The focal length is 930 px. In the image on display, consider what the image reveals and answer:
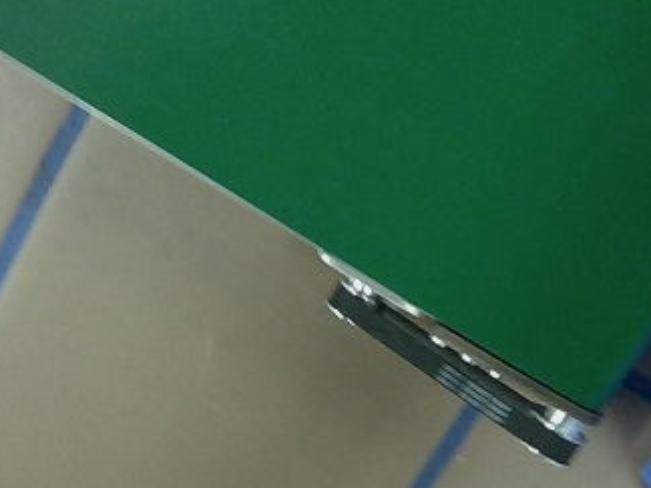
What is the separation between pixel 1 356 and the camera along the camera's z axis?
474mm

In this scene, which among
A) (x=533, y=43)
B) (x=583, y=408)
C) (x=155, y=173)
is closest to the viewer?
(x=533, y=43)

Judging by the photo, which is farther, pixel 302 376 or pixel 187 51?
pixel 302 376

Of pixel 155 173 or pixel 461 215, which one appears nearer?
pixel 461 215

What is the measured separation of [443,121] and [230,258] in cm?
14.1

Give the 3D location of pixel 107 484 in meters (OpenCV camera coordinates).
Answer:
(-0.113, 0.125, 0.481)

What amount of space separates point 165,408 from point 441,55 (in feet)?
0.755

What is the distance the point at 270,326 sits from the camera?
457mm

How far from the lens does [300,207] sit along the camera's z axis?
0.371m

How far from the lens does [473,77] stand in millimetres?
356

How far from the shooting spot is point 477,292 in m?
0.372

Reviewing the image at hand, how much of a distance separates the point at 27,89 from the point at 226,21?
135mm

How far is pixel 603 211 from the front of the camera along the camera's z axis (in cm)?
36.2

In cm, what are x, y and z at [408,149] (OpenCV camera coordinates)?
(3.3, -3.7, 36.4)

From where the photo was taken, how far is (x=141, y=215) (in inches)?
17.84

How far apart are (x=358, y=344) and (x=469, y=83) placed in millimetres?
153

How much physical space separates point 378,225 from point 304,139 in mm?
45

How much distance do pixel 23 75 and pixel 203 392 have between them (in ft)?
0.580

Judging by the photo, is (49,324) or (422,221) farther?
(49,324)

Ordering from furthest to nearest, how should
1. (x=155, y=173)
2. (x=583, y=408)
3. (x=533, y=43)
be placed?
(x=155, y=173)
(x=583, y=408)
(x=533, y=43)

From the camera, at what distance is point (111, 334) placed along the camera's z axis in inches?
18.34

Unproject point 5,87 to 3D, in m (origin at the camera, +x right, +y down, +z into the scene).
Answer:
(-0.153, -0.075, 0.448)

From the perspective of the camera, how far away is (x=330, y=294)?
451mm
